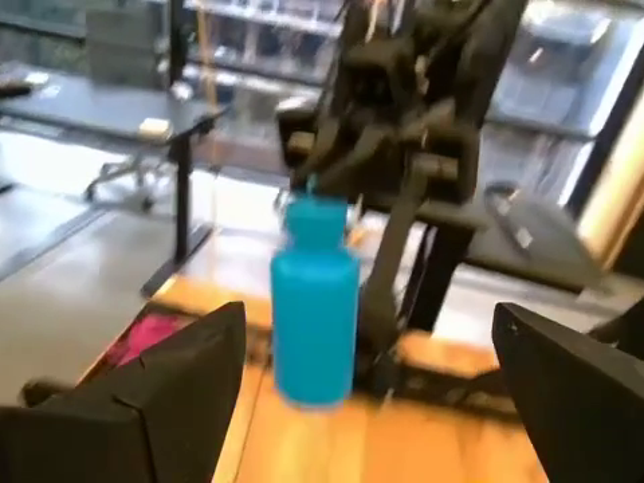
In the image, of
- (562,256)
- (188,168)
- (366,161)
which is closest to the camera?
(366,161)

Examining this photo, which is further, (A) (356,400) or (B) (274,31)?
(B) (274,31)

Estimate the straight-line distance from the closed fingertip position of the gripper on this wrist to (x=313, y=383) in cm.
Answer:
26.0

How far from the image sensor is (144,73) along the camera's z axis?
10.358 feet

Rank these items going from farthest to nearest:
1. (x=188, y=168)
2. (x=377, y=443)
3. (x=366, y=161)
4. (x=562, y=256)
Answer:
(x=188, y=168) → (x=562, y=256) → (x=377, y=443) → (x=366, y=161)

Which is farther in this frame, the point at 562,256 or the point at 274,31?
the point at 274,31

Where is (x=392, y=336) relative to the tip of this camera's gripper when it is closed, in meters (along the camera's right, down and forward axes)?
(0.094, 0.121, 0.538)

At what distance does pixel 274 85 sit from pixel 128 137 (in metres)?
1.446

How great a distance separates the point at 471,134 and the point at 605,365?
1.033ft

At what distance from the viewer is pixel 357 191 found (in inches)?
12.97

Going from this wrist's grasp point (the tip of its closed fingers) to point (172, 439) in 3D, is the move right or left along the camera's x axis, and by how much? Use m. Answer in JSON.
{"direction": "left", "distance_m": 0.035}

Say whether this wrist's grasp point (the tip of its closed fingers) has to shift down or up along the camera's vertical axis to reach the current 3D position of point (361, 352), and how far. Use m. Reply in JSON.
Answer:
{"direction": "down", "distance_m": 0.150}

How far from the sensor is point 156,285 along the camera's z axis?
2.298 meters

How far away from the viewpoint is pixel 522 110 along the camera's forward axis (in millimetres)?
2830

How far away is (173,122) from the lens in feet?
7.137

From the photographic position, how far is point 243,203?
3305 mm

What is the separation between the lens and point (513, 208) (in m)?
1.348

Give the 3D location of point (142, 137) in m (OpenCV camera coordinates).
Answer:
(-0.810, -0.470, 1.970)

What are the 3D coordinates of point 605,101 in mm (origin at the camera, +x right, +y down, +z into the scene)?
(1754, -866, 2650)

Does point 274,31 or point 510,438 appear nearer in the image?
point 510,438

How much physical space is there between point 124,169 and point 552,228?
3.017 meters

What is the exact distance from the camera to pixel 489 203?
4.382 feet

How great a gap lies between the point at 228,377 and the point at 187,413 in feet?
0.062

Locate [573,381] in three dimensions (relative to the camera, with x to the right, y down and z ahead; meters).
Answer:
(0.044, 0.025, 0.075)

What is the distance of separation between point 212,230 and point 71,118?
1101 millimetres

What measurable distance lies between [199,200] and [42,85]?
1.175 metres

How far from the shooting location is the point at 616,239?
2701mm
